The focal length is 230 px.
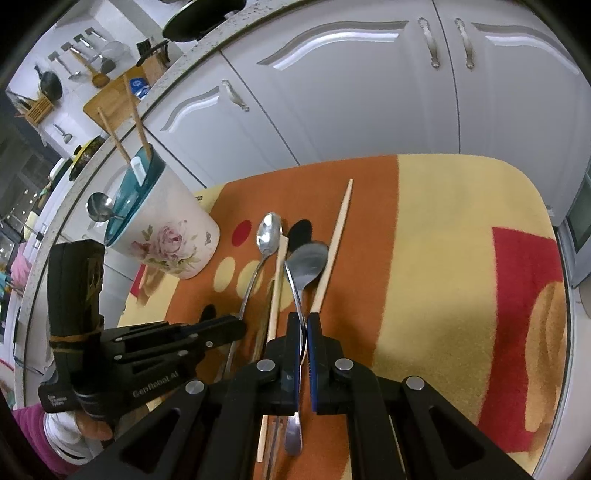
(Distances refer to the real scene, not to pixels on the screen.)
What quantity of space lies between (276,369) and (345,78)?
49.8 centimetres

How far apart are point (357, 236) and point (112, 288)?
76.9 centimetres

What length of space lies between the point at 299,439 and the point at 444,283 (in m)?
0.150

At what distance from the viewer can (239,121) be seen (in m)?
0.518

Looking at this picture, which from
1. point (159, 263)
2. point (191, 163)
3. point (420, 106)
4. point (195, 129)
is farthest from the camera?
point (191, 163)

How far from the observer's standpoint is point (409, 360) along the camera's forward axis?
123 mm

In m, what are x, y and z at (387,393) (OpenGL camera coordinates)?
(0.031, -0.046, -0.066)

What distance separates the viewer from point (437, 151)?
0.421 m

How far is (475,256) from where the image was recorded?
0.426 feet

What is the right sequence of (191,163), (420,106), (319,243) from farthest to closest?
(191,163) > (420,106) > (319,243)

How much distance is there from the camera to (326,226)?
0.677 feet

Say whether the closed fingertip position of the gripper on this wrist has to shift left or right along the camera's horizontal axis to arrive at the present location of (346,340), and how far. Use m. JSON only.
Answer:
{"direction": "right", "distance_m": 0.033}

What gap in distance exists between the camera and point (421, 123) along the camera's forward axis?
0.373m

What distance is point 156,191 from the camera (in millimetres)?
182

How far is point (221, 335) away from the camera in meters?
0.172

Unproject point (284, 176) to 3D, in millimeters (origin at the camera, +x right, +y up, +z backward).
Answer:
(-16, 108, -276)

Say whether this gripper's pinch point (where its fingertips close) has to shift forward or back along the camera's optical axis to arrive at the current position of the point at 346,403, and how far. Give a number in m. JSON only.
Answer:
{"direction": "back", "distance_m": 0.064}

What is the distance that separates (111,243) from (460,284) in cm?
31.0

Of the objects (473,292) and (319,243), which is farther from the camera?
(319,243)

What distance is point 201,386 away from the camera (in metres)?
0.064

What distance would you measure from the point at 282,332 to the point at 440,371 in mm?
121

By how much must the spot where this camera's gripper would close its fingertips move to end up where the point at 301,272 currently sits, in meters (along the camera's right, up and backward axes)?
(0.003, 0.028, -0.057)

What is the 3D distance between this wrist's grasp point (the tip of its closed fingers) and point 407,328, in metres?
0.072

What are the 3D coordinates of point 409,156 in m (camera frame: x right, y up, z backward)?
(0.117, 0.110, -0.199)

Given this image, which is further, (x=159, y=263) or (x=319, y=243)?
(x=159, y=263)

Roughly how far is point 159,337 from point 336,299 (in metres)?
0.151
